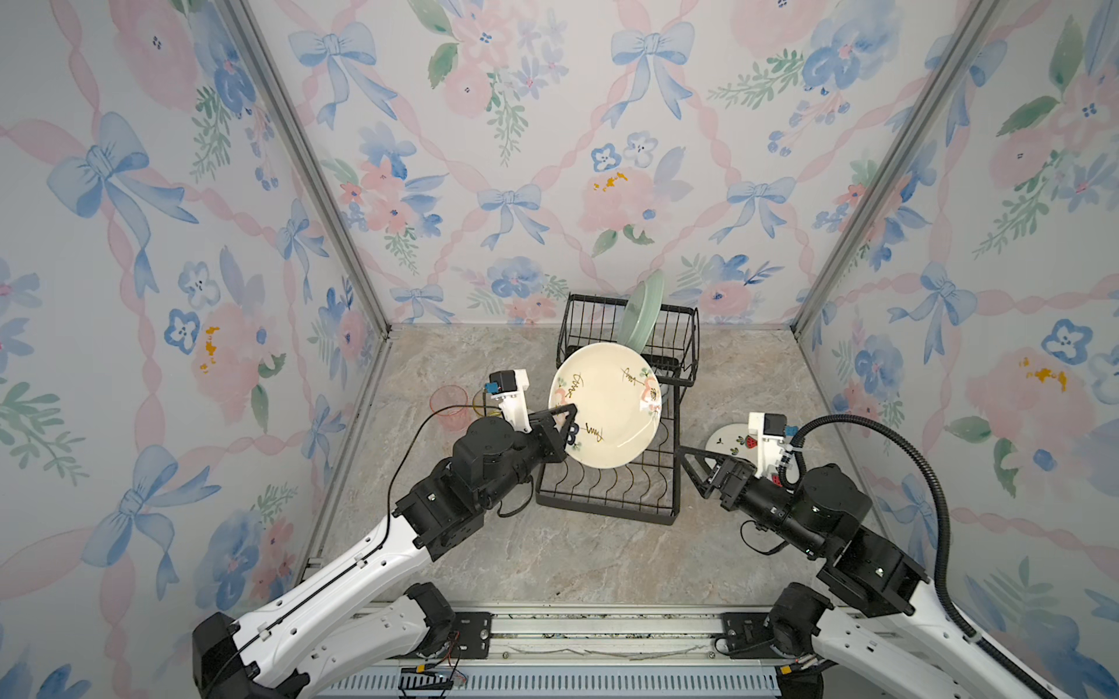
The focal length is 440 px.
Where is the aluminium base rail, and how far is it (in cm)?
(680, 653), 73.9 cm
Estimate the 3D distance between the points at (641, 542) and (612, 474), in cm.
14.8
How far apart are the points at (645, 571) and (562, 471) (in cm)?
25.7
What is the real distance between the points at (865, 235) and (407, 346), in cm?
116.5
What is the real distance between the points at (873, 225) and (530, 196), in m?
0.776
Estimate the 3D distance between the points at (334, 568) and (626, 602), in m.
0.535
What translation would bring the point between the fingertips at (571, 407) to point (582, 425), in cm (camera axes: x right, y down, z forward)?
1.8, 2.9, 0.2
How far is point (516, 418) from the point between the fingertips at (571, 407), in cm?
11.1
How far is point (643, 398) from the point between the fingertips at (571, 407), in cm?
12.5
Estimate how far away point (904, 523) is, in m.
0.884
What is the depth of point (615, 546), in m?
0.853
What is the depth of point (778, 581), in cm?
81.6
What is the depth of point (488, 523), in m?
0.877
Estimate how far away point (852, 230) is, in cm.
100.3
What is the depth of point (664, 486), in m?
0.911
